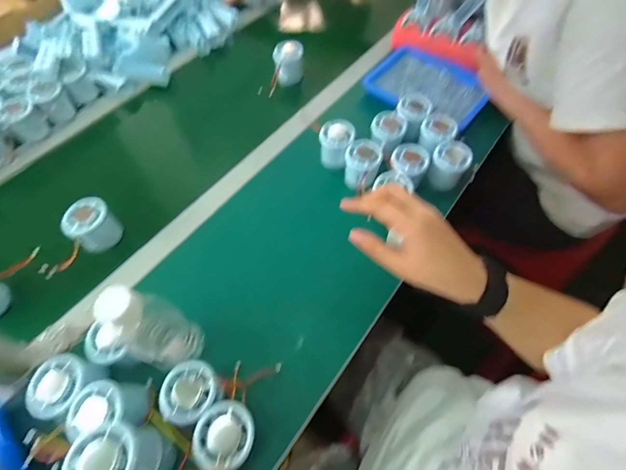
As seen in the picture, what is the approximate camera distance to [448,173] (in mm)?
527

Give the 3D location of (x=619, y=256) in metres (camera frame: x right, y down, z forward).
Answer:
(1.088, 0.076, 1.212)

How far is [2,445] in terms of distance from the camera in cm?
36.0

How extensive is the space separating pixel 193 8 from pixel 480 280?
0.903 m

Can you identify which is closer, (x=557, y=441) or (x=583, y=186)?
(x=557, y=441)

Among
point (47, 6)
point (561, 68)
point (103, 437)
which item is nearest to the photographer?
point (103, 437)

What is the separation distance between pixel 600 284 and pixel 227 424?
4.904 ft

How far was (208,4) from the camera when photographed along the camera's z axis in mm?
837

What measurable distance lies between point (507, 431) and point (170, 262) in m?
0.446

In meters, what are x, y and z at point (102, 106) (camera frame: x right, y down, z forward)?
(-0.415, -0.254, 0.673)

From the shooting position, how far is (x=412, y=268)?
336 mm

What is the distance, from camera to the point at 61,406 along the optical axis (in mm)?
358

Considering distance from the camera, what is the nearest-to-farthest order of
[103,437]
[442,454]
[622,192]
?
[103,437]
[442,454]
[622,192]

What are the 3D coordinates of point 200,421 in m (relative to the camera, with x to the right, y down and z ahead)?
(-0.113, 0.187, 0.342)

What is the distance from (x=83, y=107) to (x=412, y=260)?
71.7 centimetres

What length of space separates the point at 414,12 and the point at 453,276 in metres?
0.662

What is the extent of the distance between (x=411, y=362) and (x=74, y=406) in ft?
1.547

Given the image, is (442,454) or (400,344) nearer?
(442,454)

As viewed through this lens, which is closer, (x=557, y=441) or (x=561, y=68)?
(x=557, y=441)

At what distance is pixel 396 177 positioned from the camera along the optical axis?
501mm

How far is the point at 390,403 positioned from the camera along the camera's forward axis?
55.0cm

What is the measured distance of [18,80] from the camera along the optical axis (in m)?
0.648

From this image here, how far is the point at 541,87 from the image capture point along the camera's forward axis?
0.520 metres
